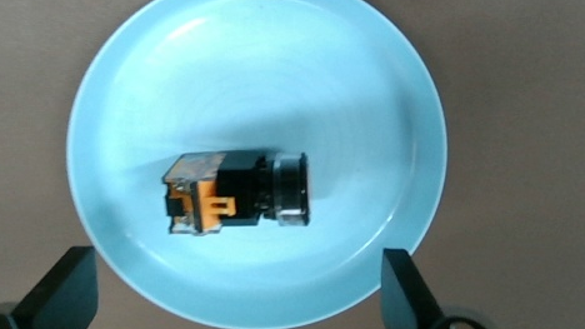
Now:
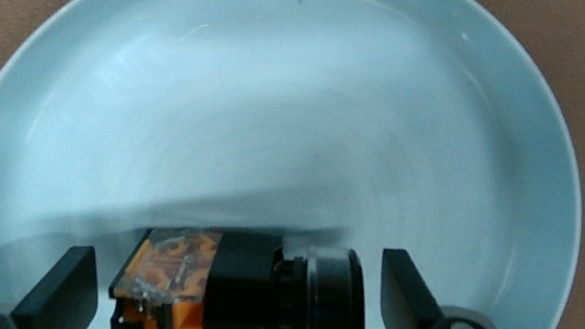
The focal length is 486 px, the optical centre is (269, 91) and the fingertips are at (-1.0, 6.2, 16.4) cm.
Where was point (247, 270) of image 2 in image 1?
[240, 165]
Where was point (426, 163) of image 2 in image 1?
[353, 103]
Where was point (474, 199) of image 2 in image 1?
[386, 124]
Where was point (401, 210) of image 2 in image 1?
[340, 134]
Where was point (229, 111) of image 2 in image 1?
[226, 77]
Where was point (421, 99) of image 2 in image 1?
[346, 63]
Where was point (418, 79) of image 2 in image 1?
[341, 50]
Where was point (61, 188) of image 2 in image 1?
[129, 132]
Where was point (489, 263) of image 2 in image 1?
[400, 165]
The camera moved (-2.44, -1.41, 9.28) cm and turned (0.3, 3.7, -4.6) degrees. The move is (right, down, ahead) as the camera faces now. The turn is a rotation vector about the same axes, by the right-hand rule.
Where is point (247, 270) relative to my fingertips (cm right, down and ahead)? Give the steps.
Same point in image 1: (240, 165)
Lens distortion: small
Without the rotation = (240, 165) rotated by (-0.3, -3.7, 4.6) degrees = (202, 164)
Shift in y = 164 - 270 = -106 px
Pixels from centre = 164 - 91 = 73 px
Depth = (focal length × move down - pixels from centre × move ahead) / shift = (486 × (-1.41) - 73 × 9.28) / (-106) = (-685.26 - 677.44) / (-106) = -1362.7 / (-106) = 12.9 cm
Right of the camera = (x - centre x) × depth / focal length = (247 - 269) × 12.9 / 486 = -0.6 cm
Down from the camera = (y - centre y) × depth / focal length = (270 - 91) × 12.9 / 486 = 4.8 cm
Offset = (right, down, depth) - fingertips = (-0.6, 4.8, 12.9) - (-1.0, 6.2, 16.4) = (0.4, -1.4, -3.5) cm
Between the fingers? maybe
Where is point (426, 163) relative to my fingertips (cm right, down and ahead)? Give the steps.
Same point in image 1: (353, 103)
Lens distortion: small
Without the rotation = (353, 103) rotated by (-0.3, -3.7, 4.6) degrees = (320, 111)
Shift in x = 320 - 426 = -106 px
Pixels from centre = 320 - 269 = 51 px
Depth = (focal length × move right - pixels from centre × move ahead) / shift = (486 × (-2.44) - 51 × 9.28) / (-106) = (-1185.84 - 473.28) / (-106) = -1659.12 / (-106) = 15.7 cm
Right of the camera = (x - centre x) × depth / focal length = (426 - 269) × 15.7 / 486 = 5.1 cm
Down from the camera = (y - centre y) × depth / focal length = (163 - 91) × 15.7 / 486 = 2.3 cm
Offset = (right, down, depth) - fingertips = (5.1, 2.3, 15.7) - (-1.0, 6.2, 16.4) = (6.1, -3.9, -0.7) cm
Between the fingers? no
